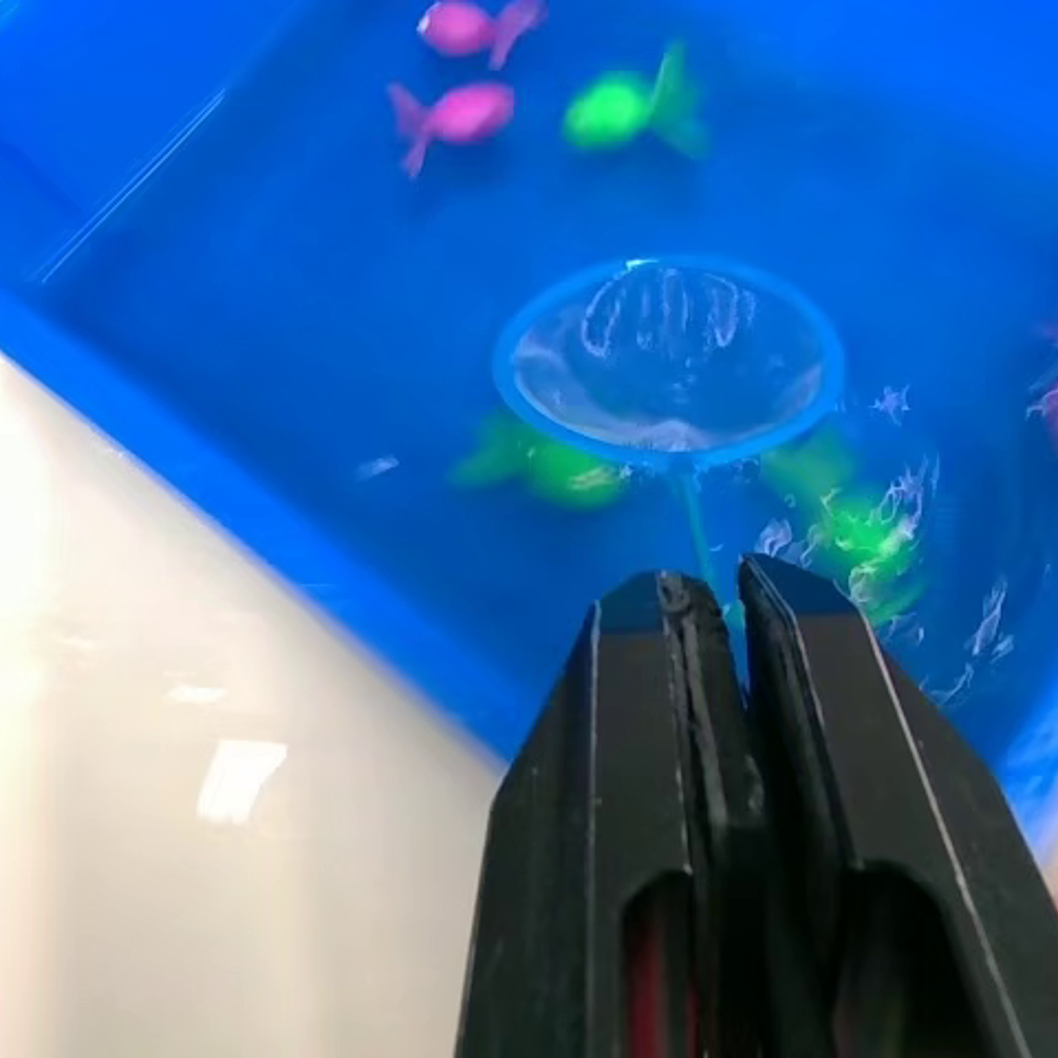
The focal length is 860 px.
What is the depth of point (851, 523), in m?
0.182
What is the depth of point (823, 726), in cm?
6.3
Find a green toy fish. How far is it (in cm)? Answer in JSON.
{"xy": [622, 104], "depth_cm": 22.5}
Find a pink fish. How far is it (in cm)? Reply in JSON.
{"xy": [470, 111], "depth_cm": 22.9}
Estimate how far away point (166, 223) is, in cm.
23.6
